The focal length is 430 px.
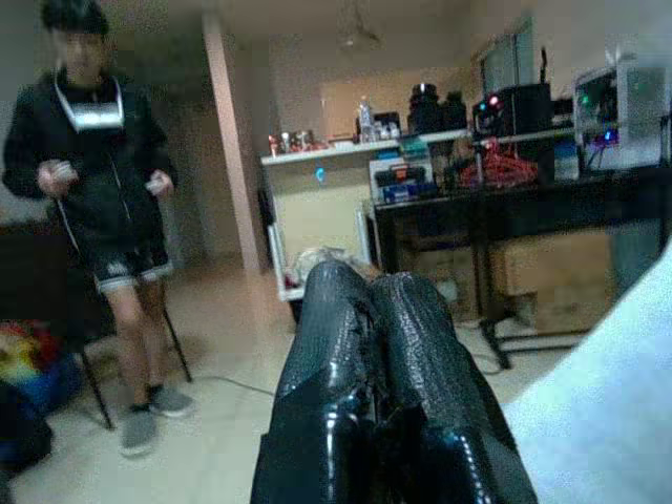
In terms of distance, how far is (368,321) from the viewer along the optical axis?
7.0cm

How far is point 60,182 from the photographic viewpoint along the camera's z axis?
127.0cm

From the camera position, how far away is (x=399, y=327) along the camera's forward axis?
0.071 meters
